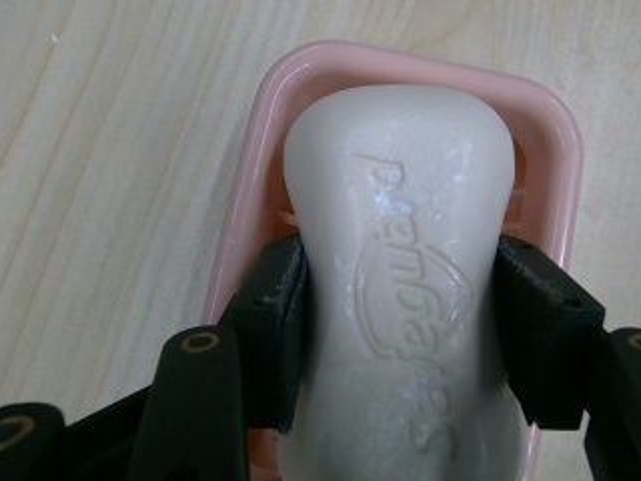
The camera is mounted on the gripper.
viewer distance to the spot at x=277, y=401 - 71 mm
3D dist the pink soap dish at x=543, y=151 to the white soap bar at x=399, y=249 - 61 mm
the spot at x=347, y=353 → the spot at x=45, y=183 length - 124 mm
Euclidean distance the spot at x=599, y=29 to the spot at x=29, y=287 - 204 mm
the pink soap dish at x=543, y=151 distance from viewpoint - 107 mm
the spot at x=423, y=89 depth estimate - 81 mm
